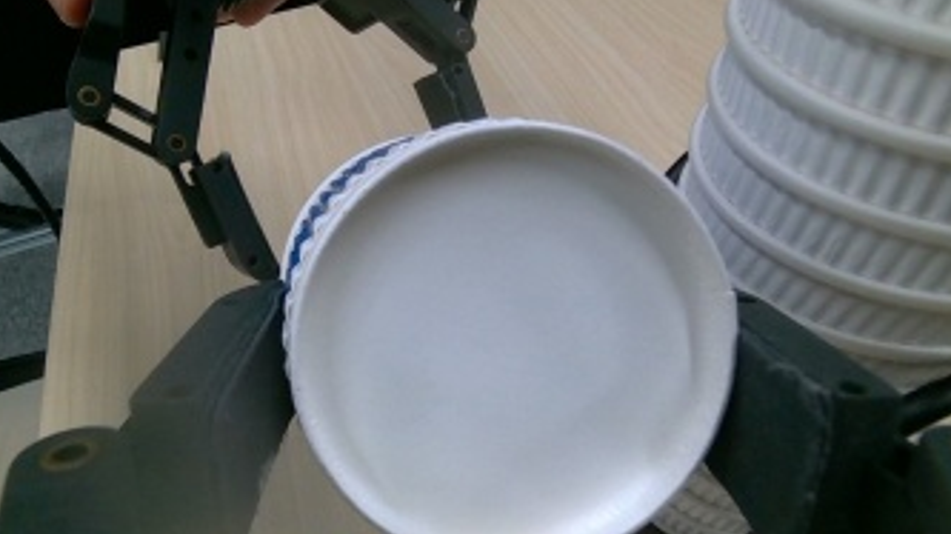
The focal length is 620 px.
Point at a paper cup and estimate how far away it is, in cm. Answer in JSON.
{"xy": [512, 338], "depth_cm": 8.1}
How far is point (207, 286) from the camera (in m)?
0.324
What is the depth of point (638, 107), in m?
0.390
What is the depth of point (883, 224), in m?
0.100
